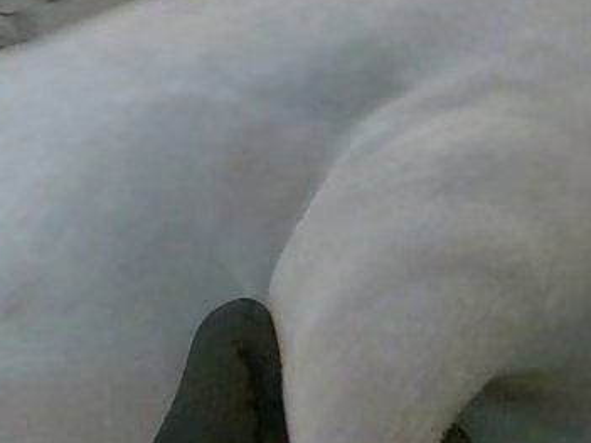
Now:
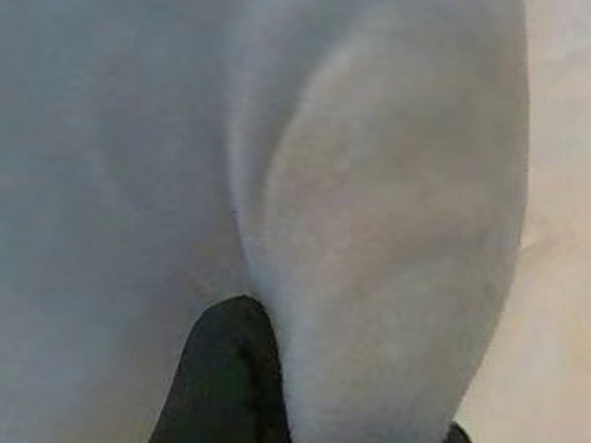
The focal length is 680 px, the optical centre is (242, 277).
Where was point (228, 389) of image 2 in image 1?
on the gripper
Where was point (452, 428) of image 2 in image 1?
on the gripper
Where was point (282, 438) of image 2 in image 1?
on the gripper
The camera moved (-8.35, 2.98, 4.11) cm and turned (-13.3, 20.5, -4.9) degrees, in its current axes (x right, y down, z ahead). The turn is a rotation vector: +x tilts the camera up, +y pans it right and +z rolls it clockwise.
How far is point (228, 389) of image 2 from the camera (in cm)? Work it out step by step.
Same point in image 1: it moves with the camera, so can't triangulate
Depth by eye: about 6.6 cm
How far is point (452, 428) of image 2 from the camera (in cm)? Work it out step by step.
Same point in image 1: it moves with the camera, so can't triangulate
Depth by eye: about 6.4 cm
